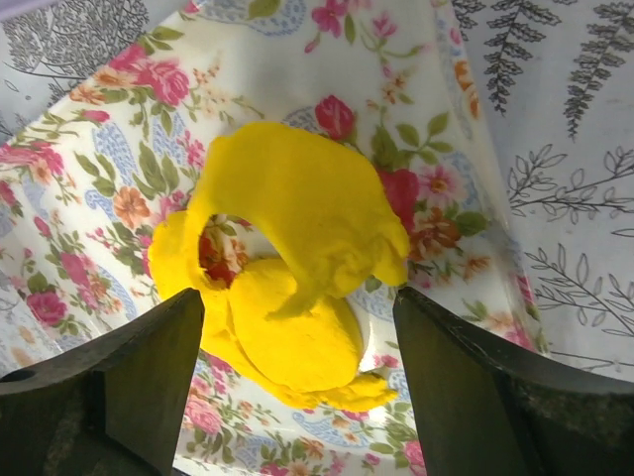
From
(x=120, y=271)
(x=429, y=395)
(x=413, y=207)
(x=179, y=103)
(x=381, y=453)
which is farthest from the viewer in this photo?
(x=120, y=271)

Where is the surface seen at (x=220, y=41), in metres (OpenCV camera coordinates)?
(-0.031, -0.064, 0.138)

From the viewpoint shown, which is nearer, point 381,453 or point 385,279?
point 385,279

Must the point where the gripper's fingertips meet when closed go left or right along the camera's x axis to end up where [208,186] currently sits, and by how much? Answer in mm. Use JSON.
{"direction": "left", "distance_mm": 30}

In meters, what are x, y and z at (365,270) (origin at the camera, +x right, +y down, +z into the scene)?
(0.015, 0.010, 0.139)

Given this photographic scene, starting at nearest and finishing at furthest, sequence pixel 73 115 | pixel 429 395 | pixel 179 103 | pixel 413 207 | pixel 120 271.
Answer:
pixel 429 395 < pixel 413 207 < pixel 179 103 < pixel 73 115 < pixel 120 271

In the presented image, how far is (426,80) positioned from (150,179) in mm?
123

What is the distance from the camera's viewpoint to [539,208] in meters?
0.122

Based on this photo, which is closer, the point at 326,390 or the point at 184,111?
the point at 184,111

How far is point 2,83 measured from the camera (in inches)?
7.99

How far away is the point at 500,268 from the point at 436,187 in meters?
0.032

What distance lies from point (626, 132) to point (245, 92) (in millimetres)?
109

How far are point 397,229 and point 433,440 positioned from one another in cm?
6.2

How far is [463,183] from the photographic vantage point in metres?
0.128

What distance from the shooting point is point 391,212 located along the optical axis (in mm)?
139

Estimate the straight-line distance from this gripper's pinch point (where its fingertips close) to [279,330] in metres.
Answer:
0.034

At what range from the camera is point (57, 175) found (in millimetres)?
215

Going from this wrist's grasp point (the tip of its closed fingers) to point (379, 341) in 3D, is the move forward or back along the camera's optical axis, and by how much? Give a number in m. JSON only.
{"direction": "forward", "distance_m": 0.019}

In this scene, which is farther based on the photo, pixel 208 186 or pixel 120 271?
pixel 120 271

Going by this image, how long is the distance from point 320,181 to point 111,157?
111mm

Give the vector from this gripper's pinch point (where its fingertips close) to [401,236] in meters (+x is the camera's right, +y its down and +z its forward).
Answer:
(0.034, -0.020, -0.010)

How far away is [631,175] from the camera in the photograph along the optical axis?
0.109 meters

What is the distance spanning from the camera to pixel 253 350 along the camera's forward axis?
191 millimetres

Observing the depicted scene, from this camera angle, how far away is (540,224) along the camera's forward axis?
124mm

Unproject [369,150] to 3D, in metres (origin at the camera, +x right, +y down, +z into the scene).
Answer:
(0.017, -0.028, 0.136)

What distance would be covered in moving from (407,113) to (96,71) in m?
0.129

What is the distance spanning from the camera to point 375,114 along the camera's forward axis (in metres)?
0.130
